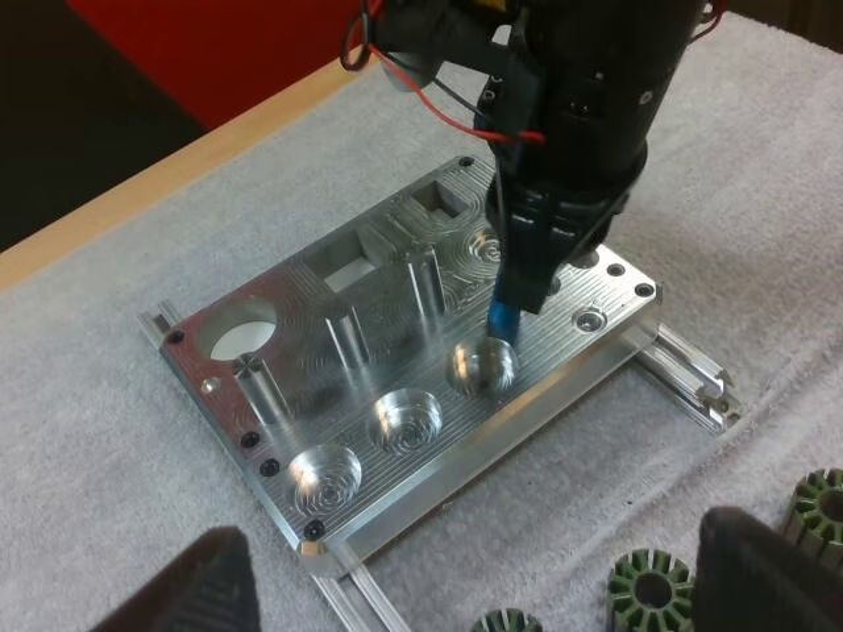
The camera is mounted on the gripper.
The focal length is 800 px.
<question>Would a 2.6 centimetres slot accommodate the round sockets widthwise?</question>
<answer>no</answer>
